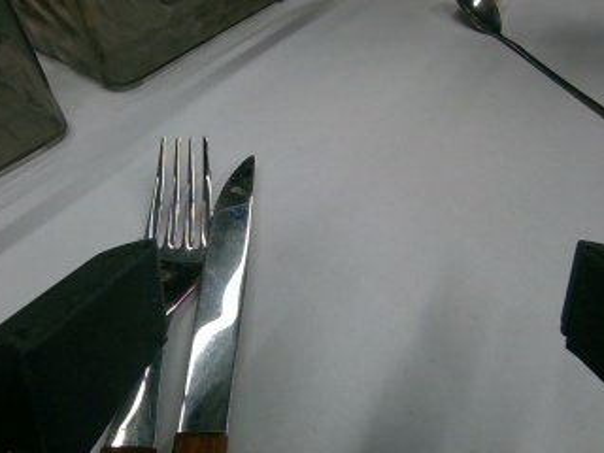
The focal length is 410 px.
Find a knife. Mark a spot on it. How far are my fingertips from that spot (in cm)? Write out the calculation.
Where the fingertips would meet: pixel (361, 253), depth ≈ 11.4 cm
Knife: pixel (214, 340), depth ≈ 12.4 cm
Forward = object depth − fingertip depth = 12.4 − 11.4 = 1.0 cm
Right of the fingertips ≈ -4.4 cm
Down from the fingertips ≈ 2.7 cm
Total distance = √(forward² + right² + down²) = √(1.0² + (-4.4)² + 2.7²) = 5.3 cm
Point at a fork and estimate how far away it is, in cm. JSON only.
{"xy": [144, 401], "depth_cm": 10.9}
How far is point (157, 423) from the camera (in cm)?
11.2
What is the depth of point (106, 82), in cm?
19.6
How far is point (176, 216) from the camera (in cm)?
15.5
